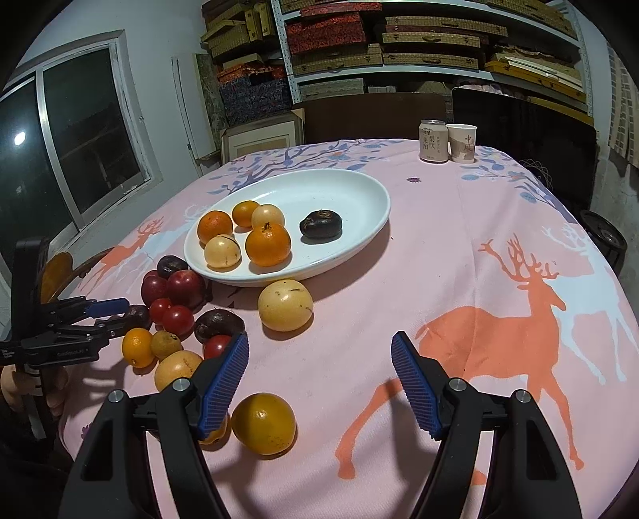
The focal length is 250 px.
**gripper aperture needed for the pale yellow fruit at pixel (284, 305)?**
Something like 4.2 cm.

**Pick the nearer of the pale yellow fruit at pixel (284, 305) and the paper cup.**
The pale yellow fruit is closer.

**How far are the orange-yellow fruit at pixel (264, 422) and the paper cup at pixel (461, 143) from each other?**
Roughly 56.1 cm.

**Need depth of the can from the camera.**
That's 41.6 cm.

